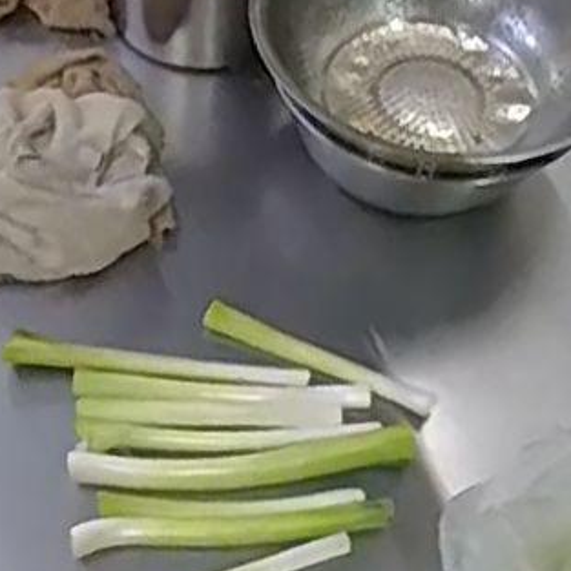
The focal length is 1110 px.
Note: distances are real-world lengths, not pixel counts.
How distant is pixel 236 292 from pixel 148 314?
0.309 ft

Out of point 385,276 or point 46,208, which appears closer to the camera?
point 46,208

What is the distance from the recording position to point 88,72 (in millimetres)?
861

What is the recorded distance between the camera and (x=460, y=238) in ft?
2.738

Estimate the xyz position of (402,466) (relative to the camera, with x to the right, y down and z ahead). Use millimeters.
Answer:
(74, 114, 705)

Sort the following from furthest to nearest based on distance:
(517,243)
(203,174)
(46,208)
1. (203,174)
2. (517,243)
3. (46,208)

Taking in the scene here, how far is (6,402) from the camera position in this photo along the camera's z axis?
2.323 feet

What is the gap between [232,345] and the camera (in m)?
0.751

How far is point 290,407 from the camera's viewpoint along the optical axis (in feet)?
2.365

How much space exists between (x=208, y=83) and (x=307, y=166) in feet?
0.415

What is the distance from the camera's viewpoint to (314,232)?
86.8 cm

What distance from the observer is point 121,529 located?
0.648 meters

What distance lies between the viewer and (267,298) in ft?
2.852

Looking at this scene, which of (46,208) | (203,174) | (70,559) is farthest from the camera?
(203,174)

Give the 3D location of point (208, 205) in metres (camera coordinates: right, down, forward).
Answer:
(-0.062, -0.065, 0.904)

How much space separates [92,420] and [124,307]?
11.9 cm

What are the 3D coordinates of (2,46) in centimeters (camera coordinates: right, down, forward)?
(-23.1, -19.5, 90.8)

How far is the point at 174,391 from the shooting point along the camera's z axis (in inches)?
28.28

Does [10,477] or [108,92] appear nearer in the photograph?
[10,477]

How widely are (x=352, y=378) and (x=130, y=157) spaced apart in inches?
8.95

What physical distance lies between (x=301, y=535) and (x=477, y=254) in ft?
0.889

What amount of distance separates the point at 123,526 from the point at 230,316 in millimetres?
173
